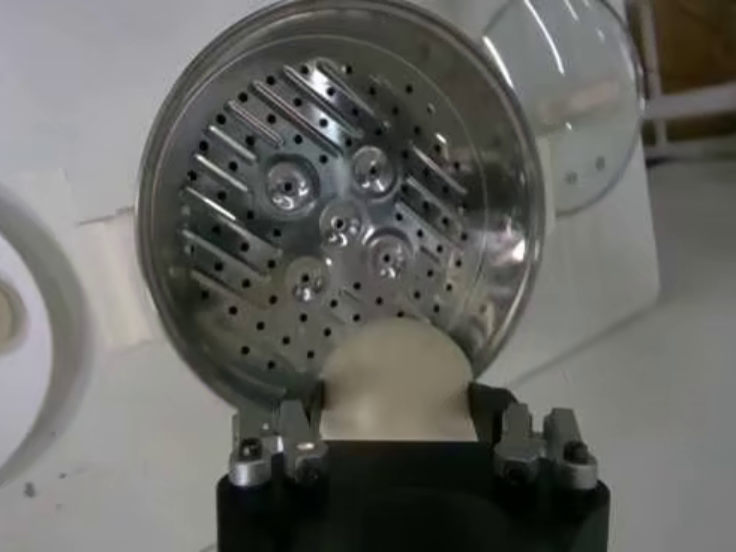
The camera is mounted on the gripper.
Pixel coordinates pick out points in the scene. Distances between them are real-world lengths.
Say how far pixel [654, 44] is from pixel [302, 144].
Approximately 192.1 cm
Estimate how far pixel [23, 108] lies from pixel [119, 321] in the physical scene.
Approximately 26.3 cm
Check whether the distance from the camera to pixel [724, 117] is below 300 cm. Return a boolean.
True
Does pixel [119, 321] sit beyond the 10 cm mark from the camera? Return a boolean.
True
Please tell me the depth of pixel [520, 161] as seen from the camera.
Approximately 38.4 cm
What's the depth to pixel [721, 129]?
Approximately 134.9 cm
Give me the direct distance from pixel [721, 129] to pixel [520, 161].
Approximately 133.5 cm
